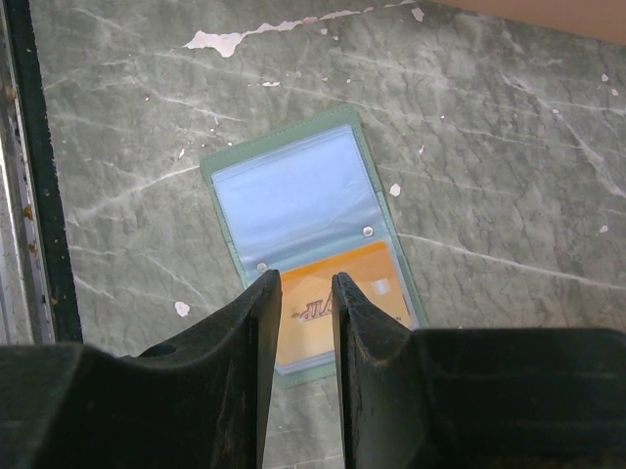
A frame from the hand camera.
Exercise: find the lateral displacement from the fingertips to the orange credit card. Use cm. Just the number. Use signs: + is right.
-0.6
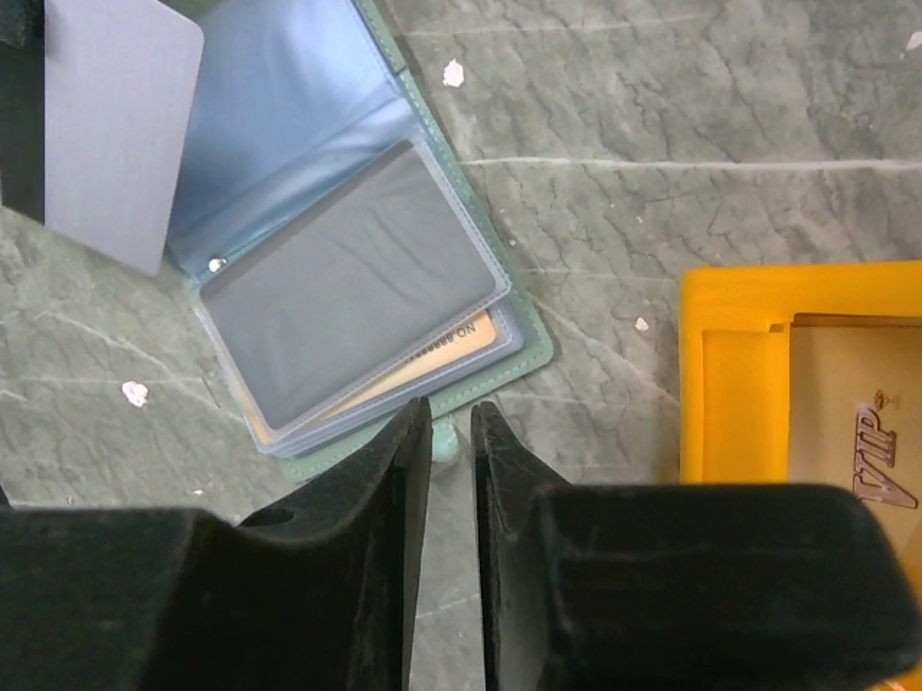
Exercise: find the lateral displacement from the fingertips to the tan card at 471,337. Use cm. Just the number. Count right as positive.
0.3
